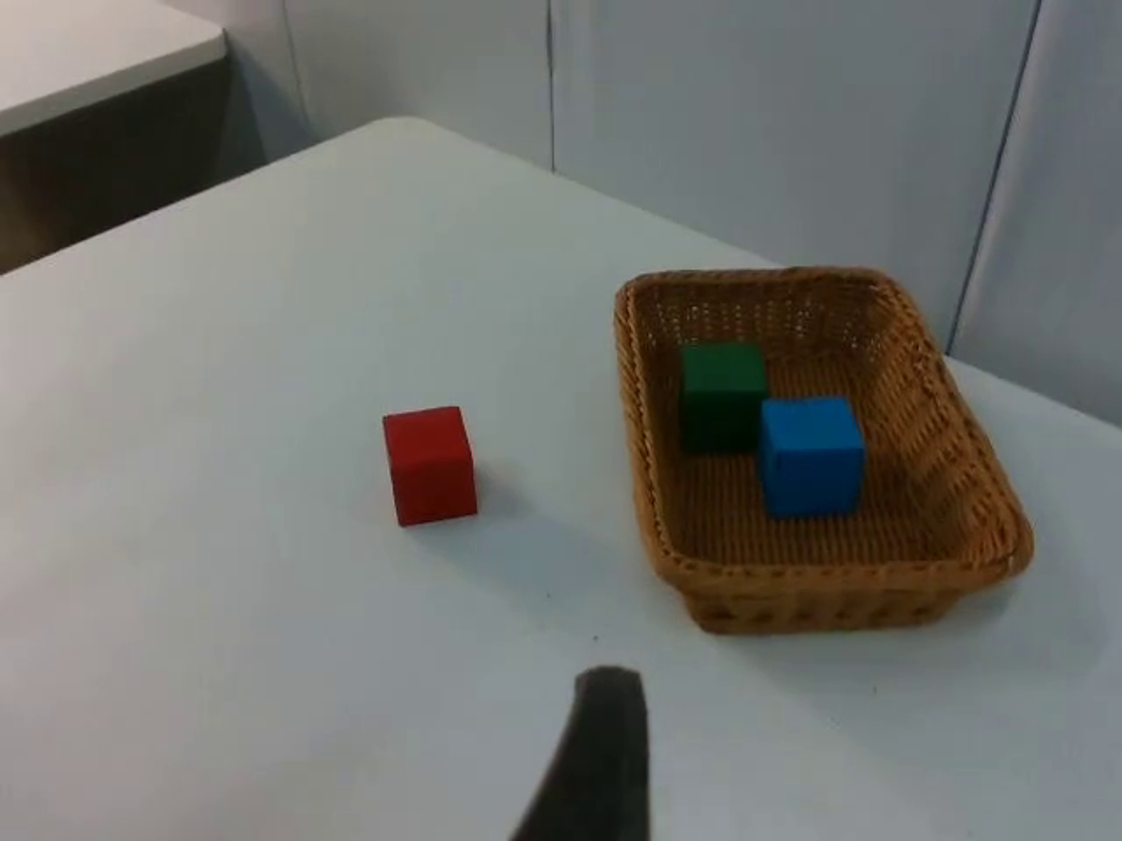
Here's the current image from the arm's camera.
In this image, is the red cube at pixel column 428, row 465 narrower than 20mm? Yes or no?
no
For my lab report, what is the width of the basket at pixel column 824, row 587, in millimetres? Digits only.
200
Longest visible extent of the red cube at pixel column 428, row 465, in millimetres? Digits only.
67
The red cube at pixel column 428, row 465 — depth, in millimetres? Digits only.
617
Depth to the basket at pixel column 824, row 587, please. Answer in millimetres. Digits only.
518
